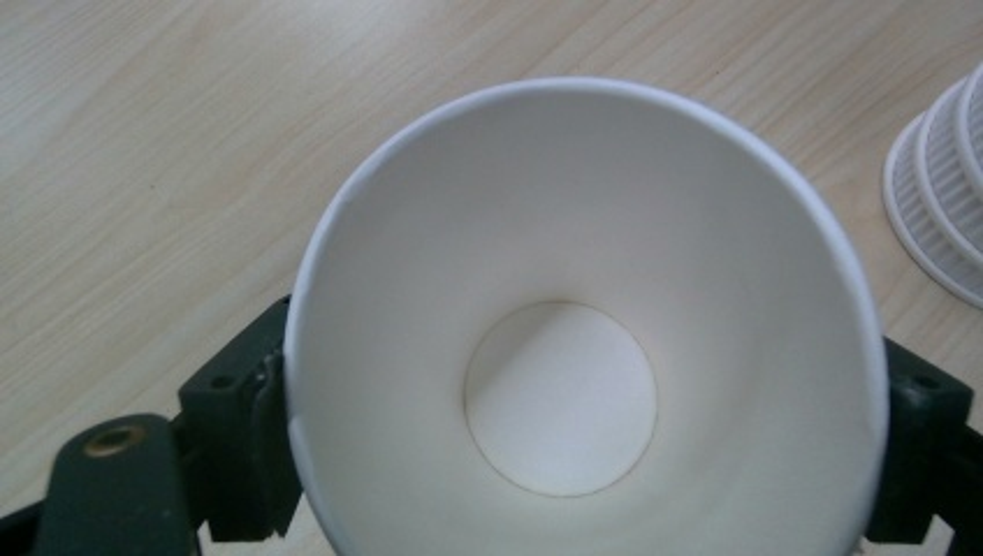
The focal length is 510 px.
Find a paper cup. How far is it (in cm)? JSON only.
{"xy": [580, 313], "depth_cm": 13.1}
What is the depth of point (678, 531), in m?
0.081
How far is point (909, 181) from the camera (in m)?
0.150
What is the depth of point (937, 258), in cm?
14.7
